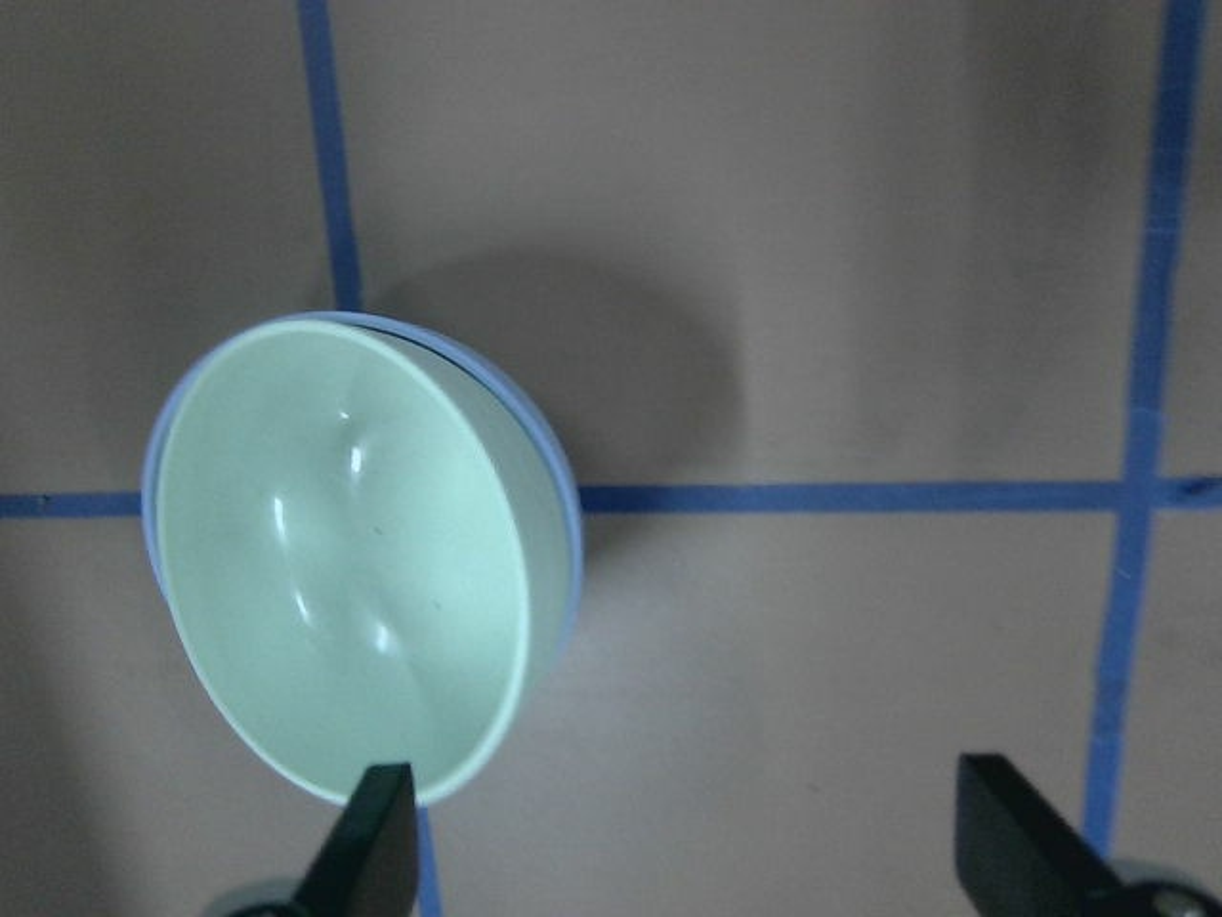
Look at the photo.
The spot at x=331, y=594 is 2 cm above the work surface.
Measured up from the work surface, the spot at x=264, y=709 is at 6 cm.
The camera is 27 cm above the work surface.
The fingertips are 14 cm off the work surface.
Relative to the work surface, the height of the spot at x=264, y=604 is 4 cm.
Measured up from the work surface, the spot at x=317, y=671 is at 4 cm.
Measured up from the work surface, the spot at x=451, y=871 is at 0 cm.
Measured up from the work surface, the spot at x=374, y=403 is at 2 cm.
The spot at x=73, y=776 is 0 cm above the work surface.
